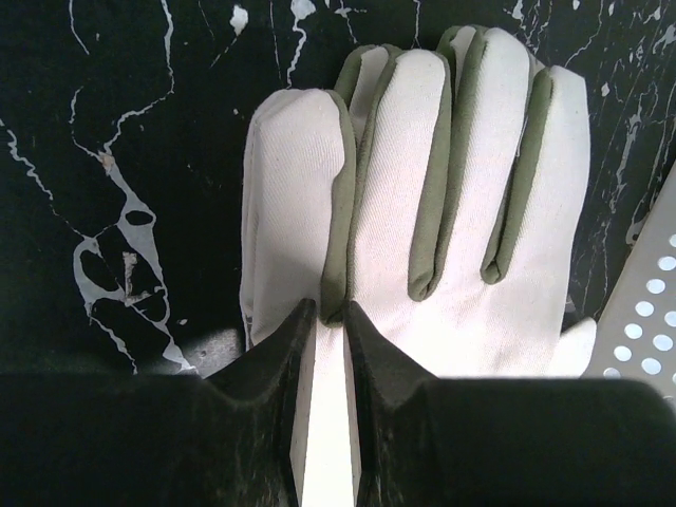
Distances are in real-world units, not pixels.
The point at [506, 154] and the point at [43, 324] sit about 157 mm from each other.
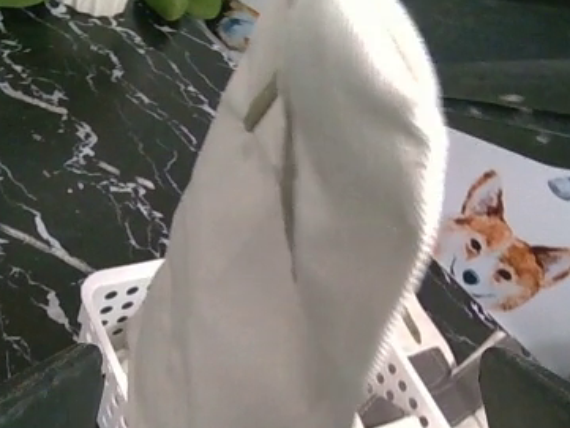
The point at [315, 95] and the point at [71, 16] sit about 649 mm from each other.
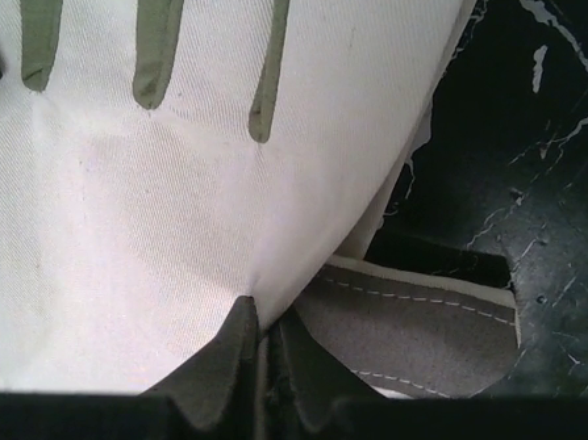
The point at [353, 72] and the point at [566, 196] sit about 66 mm from each other.
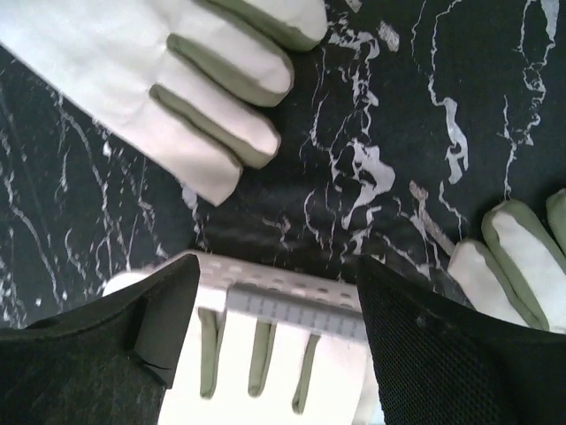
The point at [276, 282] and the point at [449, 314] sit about 142 mm from each other.
